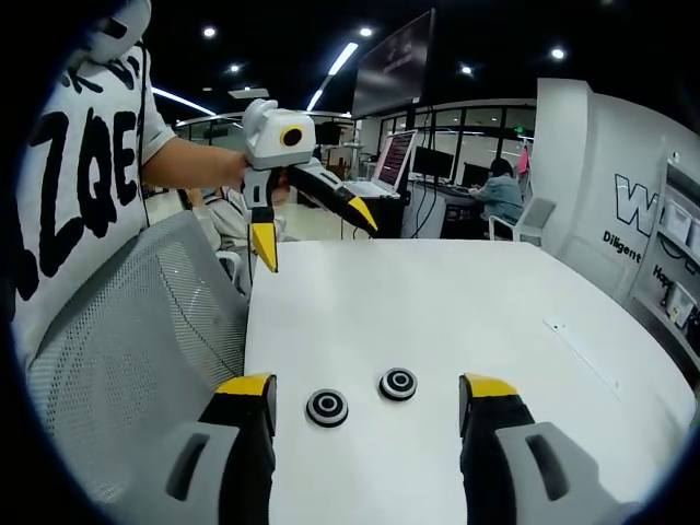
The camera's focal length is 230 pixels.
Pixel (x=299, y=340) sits 12 in from the camera.
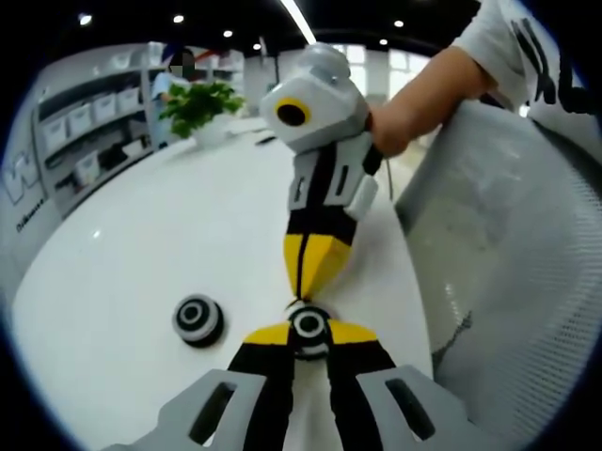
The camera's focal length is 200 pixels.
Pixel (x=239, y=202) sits 12 in from the camera.
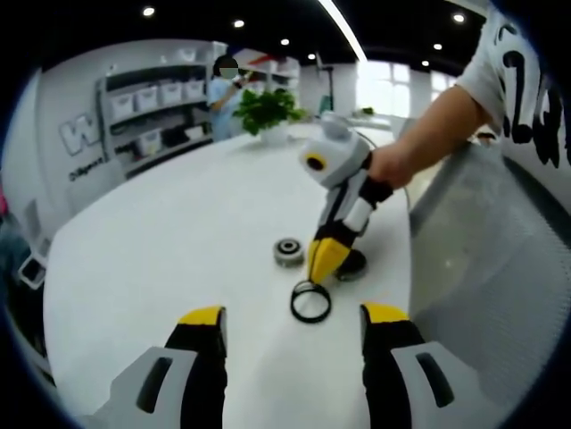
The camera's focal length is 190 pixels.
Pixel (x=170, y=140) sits 76 in from the camera.
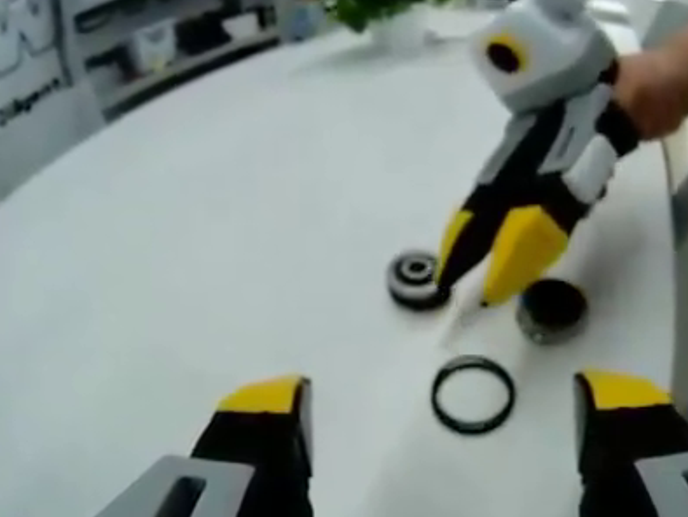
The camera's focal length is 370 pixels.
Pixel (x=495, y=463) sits 6 in from the camera.
